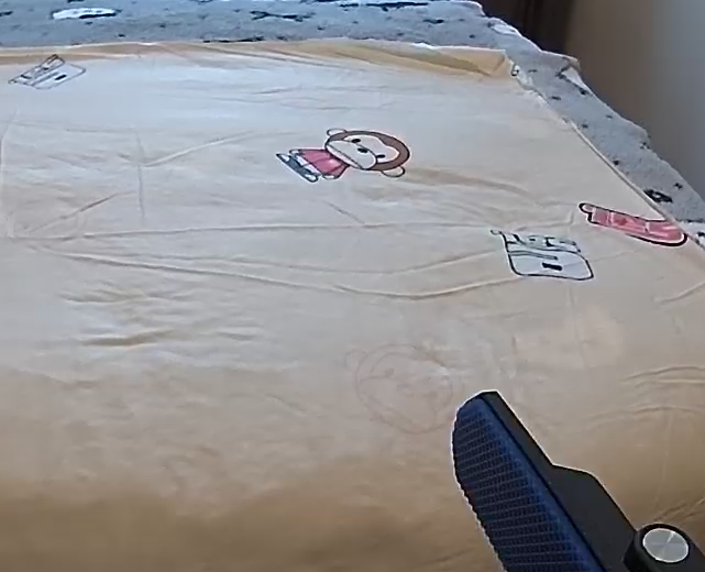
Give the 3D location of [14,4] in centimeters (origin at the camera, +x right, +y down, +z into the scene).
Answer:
(-49.3, -42.4, 86.1)

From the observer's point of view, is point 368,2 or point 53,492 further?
point 368,2

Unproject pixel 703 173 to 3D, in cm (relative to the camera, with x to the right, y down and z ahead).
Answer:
(86.6, -23.8, 147.0)

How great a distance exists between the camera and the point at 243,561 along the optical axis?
294mm

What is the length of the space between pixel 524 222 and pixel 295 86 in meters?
0.310

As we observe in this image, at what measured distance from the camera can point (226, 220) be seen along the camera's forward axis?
476 millimetres

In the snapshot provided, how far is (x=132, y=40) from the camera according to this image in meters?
0.768

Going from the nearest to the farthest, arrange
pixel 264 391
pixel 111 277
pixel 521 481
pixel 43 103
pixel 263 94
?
1. pixel 521 481
2. pixel 264 391
3. pixel 111 277
4. pixel 43 103
5. pixel 263 94

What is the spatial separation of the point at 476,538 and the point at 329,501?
77 mm

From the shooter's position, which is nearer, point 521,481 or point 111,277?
point 521,481

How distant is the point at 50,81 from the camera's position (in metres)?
0.642

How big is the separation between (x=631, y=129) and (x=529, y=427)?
0.517 meters

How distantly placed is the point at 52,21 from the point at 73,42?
10.9cm

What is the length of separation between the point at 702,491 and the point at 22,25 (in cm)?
90.9

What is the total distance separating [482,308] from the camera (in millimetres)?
428

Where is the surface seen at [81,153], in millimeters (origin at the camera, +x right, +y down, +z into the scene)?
(-225, -111, 527)

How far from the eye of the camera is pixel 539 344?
406mm

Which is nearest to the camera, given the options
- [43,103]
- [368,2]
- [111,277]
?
[111,277]

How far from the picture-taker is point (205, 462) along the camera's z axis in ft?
1.016

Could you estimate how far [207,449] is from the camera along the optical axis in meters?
0.315

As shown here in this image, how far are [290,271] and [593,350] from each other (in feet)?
0.658

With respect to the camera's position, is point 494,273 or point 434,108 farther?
point 434,108

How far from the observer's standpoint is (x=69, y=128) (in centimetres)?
56.2
